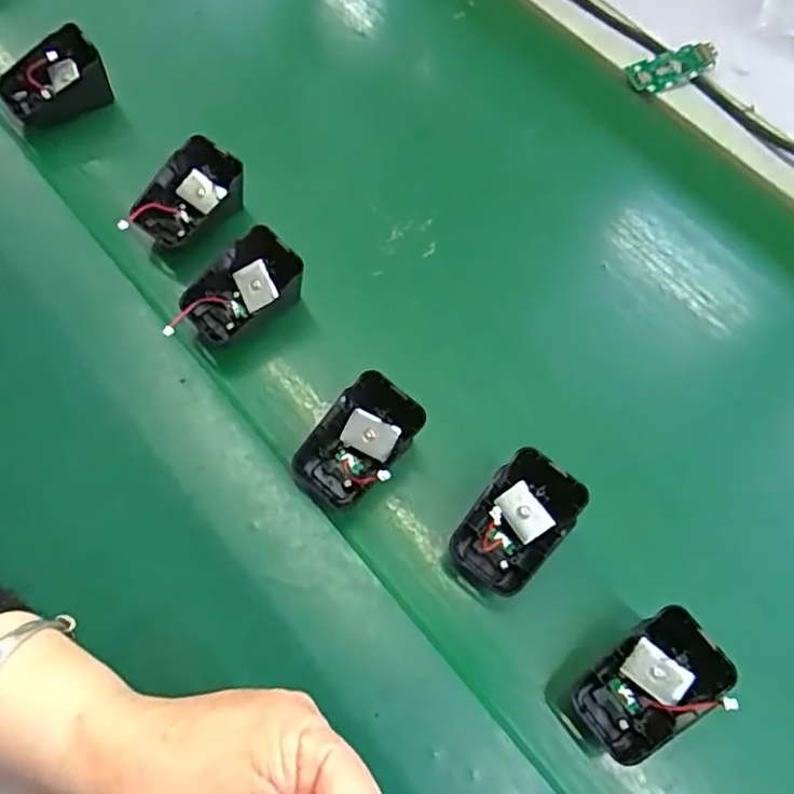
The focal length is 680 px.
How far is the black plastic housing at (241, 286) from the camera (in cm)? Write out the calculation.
Opposite edges: (196, 335), (297, 254)
Physical size ≈ 7.6 cm
Size in the image = √((297 - 196)² + (335 - 254)²) = 129 px
Depth = focal length · physical size / size in the image = 680 · 7.6 / 129 = 40.1 cm
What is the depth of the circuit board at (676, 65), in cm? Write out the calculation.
Opposite edges: (629, 84), (717, 51)
Physical size ≈ 7.4 cm
Size in the image = √((717 - 629)² + (84 - 51)²) = 94 px
Depth = focal length · physical size / size in the image = 680 · 7.4 / 94 = 53.5 cm
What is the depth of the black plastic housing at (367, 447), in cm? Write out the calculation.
Opposite edges: (401, 389), (315, 500)
Physical size ≈ 7.4 cm
Size in the image = √((401 - 315)² + (500 - 389)²) = 140 px
Depth = focal length · physical size / size in the image = 680 · 7.4 / 140 = 35.9 cm
